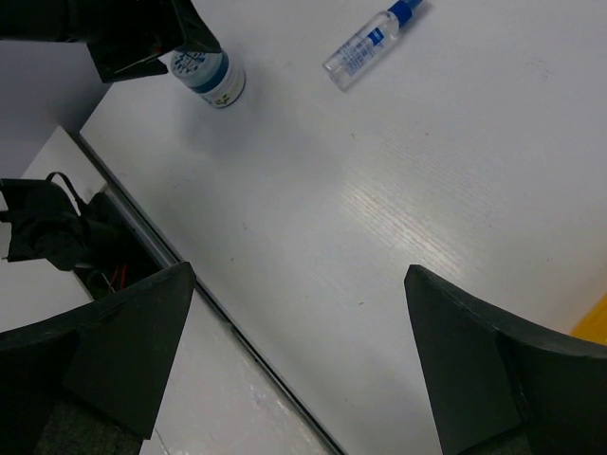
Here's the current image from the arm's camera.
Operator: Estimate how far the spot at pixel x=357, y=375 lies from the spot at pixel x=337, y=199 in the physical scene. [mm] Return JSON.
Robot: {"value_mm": 174}
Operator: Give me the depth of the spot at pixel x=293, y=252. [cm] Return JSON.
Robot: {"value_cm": 40.0}
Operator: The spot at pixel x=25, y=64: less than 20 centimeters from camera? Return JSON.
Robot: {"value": false}
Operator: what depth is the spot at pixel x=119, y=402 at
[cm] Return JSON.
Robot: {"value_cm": 9.5}
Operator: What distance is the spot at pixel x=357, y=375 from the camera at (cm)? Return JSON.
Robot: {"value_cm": 34.2}
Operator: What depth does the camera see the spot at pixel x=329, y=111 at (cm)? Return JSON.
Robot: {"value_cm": 42.4}
